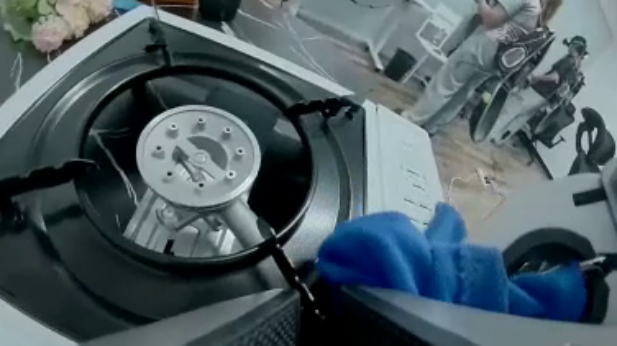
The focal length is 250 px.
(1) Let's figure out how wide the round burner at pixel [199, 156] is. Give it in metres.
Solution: 0.066
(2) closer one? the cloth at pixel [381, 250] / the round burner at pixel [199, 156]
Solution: cloth
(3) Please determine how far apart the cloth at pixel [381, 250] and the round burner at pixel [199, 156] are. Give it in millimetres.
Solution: 108
